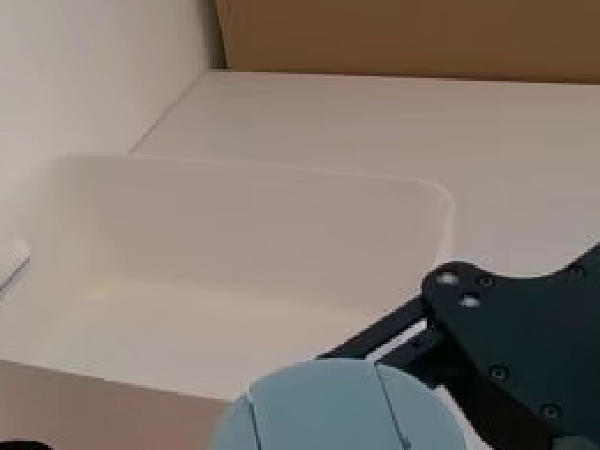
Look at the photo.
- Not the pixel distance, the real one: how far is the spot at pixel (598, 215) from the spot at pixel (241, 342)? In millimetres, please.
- roughly 294 mm
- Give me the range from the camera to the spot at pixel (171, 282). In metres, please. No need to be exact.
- roughly 0.67 m
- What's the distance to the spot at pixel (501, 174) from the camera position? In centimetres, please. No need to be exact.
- roughly 76 cm
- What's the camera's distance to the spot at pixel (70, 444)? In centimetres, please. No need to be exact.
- roughly 50 cm
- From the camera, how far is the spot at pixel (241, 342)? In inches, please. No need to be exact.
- roughly 25 in
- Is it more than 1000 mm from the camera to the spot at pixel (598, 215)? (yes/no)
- no
